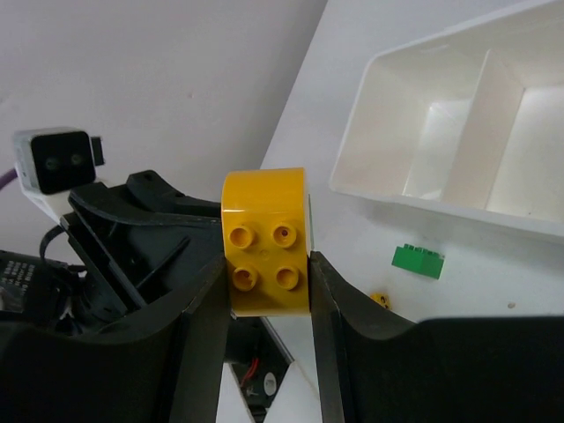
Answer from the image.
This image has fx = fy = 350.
Input: Work out which of the spot at pixel (334, 295) and the spot at pixel (324, 165) is closer to the camera.
Output: the spot at pixel (334, 295)
Input: I need to know: is the spot at pixel (465, 277) over 70 centimetres from the camera? (Y/N)
Output: N
Input: Which one is more distant from the lens: the spot at pixel (279, 374) or the spot at pixel (400, 271)?
Output: the spot at pixel (279, 374)
Input: From the camera, how far is the spot at pixel (264, 241) (centimeters)?
Output: 13 centimetres
Input: Give the depth of the spot at pixel (50, 113) relative to the camera. Measure in centimeters.
Output: 60 centimetres
